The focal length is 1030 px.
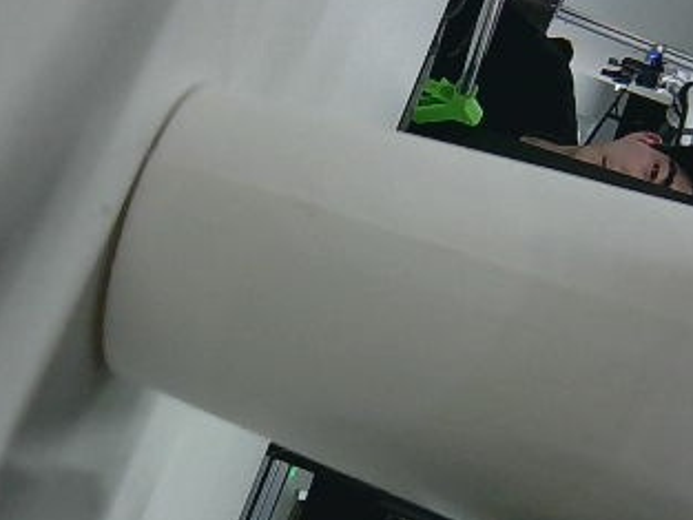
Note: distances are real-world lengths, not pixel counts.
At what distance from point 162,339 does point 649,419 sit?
0.077 meters

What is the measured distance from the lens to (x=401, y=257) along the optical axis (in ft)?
0.440

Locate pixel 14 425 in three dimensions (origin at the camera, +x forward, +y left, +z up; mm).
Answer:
(149, 48, -24)

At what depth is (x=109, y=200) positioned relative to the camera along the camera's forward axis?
0.505 feet

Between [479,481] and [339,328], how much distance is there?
0.027 metres

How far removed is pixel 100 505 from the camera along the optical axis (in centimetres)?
21.9

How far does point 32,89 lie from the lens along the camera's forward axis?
116 mm

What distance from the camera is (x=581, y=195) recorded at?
5.41 inches

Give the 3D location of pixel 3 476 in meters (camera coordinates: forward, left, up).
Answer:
(0.151, 0.050, -0.032)

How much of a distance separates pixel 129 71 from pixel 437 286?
0.052m

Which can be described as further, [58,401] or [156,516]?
[156,516]

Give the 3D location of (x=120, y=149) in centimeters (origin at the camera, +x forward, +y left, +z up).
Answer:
(15.1, 3.2, 1.6)

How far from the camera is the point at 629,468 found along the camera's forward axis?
0.401ft

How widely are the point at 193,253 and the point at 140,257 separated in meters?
0.010

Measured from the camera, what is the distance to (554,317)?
126 millimetres

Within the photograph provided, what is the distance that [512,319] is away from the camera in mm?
127

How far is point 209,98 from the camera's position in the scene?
0.173m

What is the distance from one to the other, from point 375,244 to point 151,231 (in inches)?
1.60
